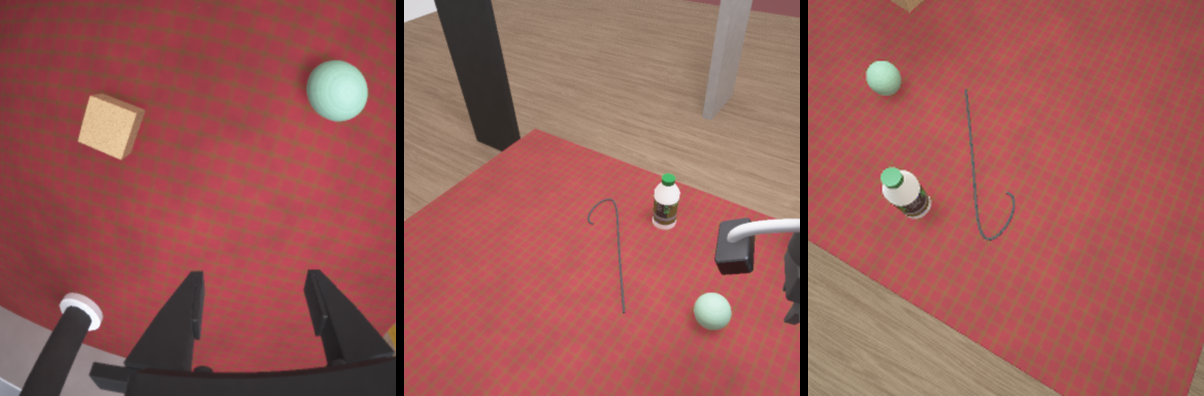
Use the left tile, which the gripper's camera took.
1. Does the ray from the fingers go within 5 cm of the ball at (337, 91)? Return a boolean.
False
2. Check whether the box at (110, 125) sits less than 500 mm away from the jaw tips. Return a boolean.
True
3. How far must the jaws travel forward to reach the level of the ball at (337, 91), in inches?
7
